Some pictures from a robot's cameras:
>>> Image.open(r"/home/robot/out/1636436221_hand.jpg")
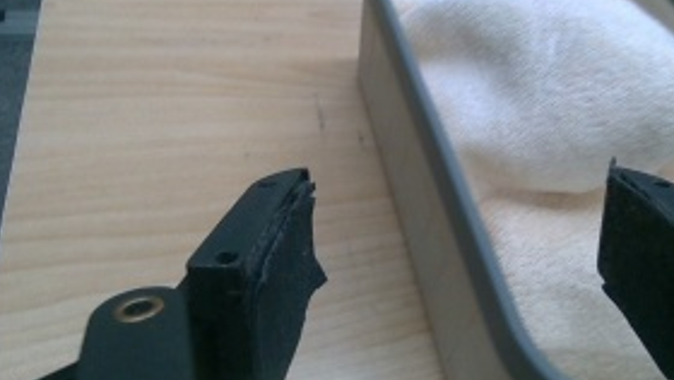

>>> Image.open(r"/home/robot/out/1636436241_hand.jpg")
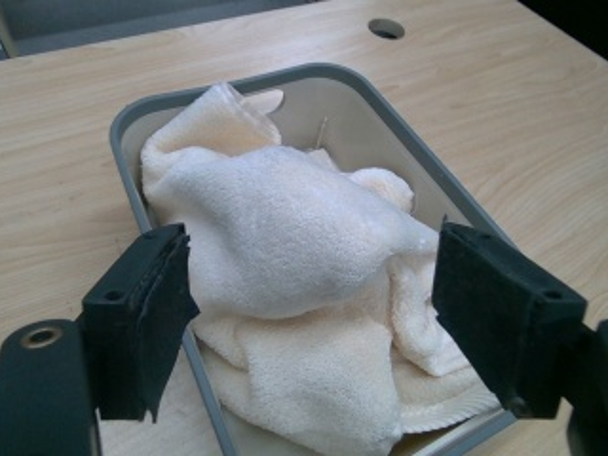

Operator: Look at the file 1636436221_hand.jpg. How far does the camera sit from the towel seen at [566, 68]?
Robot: 18.7 cm
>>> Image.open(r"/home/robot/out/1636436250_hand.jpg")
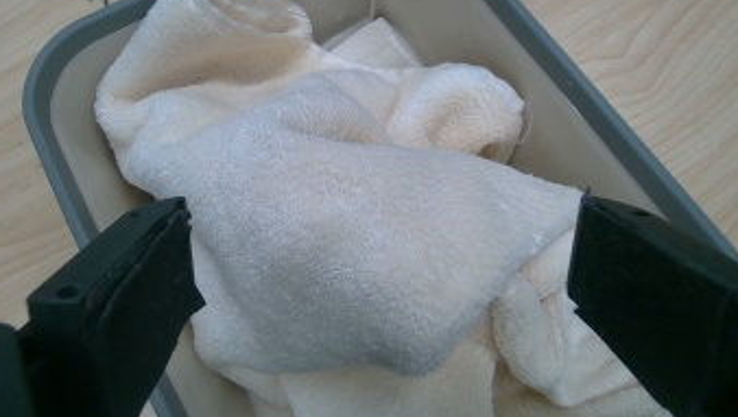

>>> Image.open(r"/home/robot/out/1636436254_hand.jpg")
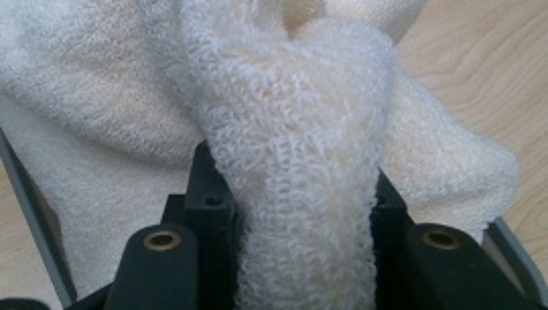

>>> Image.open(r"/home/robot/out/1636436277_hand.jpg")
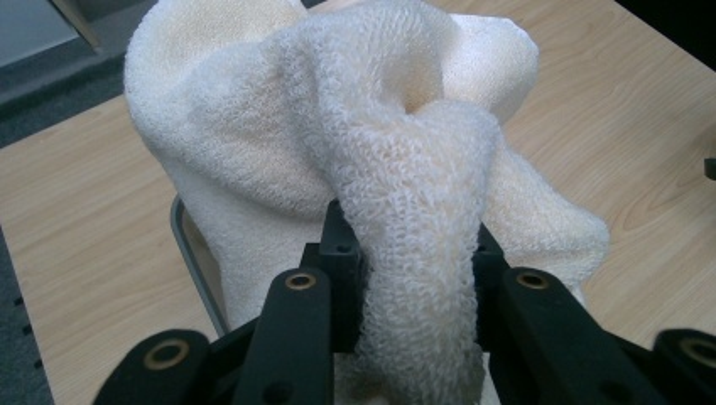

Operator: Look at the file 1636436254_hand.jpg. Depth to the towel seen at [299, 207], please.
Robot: 7.3 cm
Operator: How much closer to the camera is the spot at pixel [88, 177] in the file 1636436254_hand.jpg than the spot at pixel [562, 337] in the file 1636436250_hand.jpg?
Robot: 6.7 cm
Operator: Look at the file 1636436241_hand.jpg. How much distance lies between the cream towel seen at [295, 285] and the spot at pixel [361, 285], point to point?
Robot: 3.3 cm
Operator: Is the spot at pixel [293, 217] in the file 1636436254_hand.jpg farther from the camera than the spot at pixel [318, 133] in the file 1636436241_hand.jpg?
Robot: no
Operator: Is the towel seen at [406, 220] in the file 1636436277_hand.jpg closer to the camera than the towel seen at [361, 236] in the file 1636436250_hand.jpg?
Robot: yes
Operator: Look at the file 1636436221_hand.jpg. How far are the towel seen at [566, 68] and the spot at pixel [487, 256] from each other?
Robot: 8.5 cm
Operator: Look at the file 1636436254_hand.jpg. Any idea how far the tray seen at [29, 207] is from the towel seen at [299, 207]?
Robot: 17.2 cm
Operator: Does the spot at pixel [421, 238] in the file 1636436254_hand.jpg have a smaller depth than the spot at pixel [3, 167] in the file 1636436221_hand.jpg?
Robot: yes
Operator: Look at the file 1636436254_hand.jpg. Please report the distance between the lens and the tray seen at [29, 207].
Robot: 19.7 cm
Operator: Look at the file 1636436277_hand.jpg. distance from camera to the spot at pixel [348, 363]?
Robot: 8.2 cm
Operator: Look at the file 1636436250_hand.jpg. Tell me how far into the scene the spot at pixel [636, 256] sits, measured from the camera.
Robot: 8.4 cm
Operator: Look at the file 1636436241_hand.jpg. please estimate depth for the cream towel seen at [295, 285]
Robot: 20.3 cm
